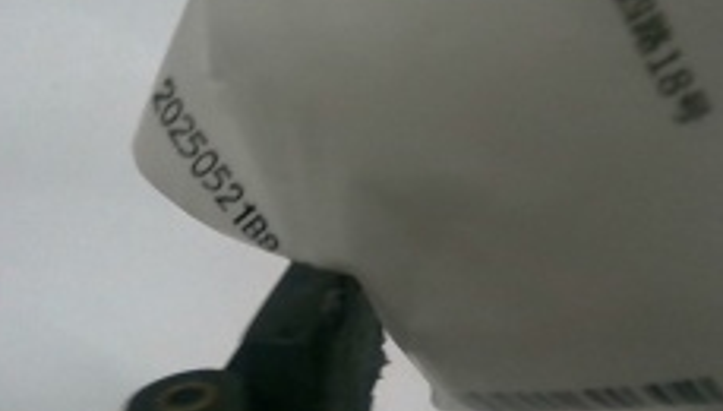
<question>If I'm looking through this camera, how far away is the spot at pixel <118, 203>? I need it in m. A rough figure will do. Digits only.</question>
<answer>0.21</answer>
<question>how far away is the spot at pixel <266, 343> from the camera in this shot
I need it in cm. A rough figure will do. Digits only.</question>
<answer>7</answer>
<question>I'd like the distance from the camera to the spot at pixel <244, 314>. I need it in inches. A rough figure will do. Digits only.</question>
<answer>7</answer>
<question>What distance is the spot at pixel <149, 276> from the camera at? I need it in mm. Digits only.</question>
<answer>188</answer>
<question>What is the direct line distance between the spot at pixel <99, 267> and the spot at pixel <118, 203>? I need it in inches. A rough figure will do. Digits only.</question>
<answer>1</answer>
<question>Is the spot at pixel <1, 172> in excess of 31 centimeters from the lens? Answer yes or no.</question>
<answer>no</answer>
